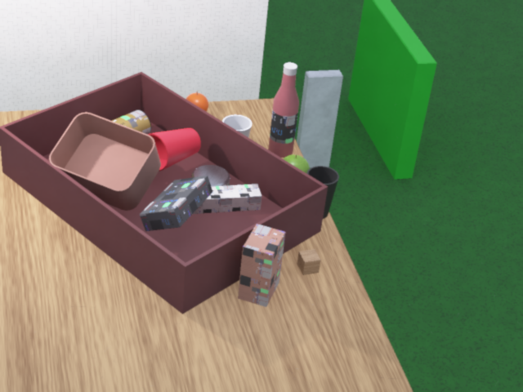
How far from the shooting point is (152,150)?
206.7 cm

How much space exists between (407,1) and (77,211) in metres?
3.63

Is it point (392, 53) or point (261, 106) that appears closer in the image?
point (261, 106)

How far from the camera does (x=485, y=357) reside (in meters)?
3.21

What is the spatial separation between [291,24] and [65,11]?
2.56 metres

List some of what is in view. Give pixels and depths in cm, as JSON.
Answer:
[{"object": "bin", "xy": [108, 159], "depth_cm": 215.7}, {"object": "bottle", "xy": [284, 114], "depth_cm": 230.6}]

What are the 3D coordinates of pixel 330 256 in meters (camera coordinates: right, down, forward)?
(0.145, 0.126, 2.097)

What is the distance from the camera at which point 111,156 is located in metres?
2.16

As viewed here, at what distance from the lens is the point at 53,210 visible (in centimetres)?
212.8

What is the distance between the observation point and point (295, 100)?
2.30 meters

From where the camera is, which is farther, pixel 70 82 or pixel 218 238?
pixel 70 82

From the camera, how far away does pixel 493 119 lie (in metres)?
4.41

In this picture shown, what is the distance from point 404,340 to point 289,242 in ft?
4.20

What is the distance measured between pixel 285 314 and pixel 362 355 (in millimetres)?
172

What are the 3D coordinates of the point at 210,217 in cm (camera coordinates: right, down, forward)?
(-11.0, 4.7, 216.1)

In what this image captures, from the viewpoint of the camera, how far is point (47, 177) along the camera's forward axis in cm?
209.1

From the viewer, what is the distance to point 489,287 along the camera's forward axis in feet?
11.46
